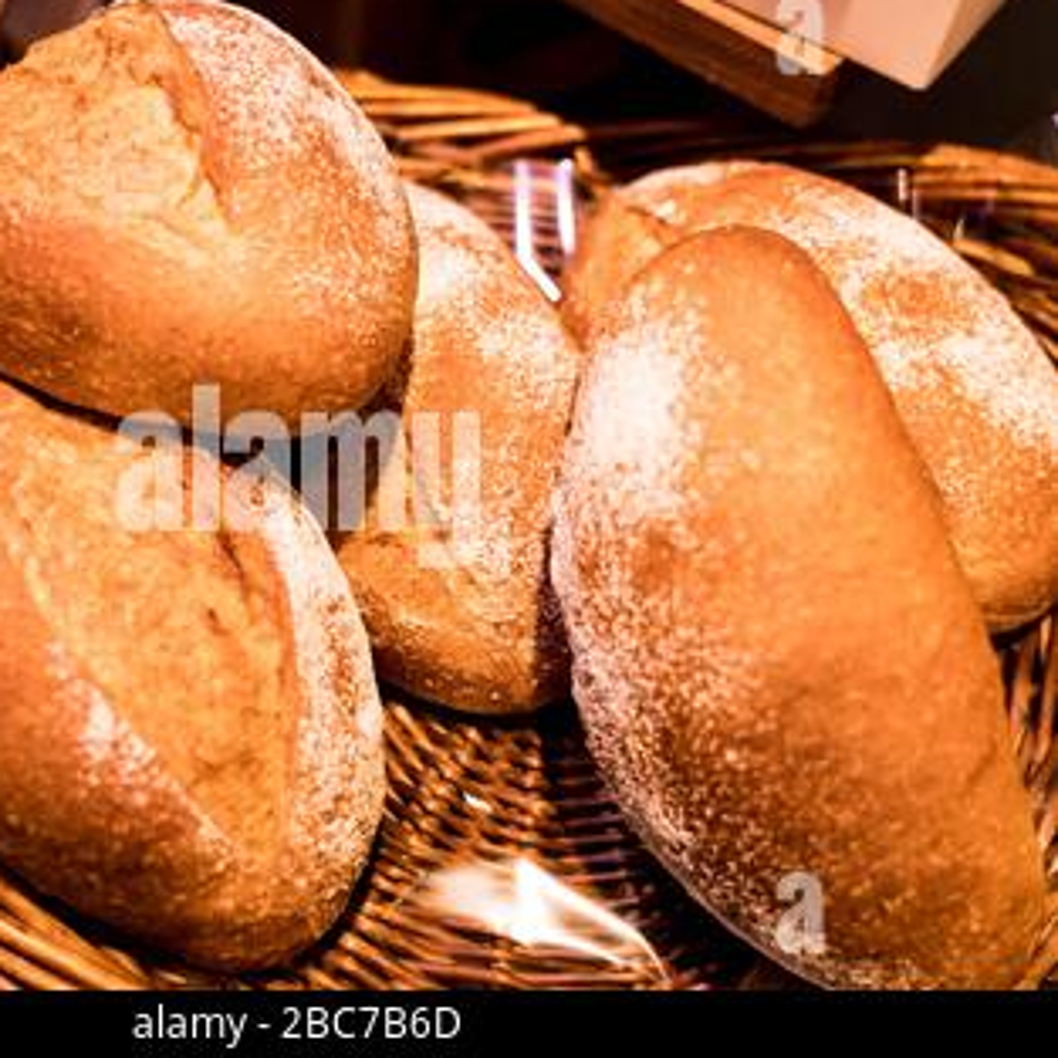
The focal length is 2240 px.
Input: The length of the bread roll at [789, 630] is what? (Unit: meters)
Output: 0.162 meters
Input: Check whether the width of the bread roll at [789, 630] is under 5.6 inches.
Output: Yes
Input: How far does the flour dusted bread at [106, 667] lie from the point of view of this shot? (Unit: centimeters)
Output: 48.3 centimeters
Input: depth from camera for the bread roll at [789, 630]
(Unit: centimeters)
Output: 46.4 centimeters
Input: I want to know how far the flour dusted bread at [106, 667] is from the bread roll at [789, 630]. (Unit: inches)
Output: 5.7 inches
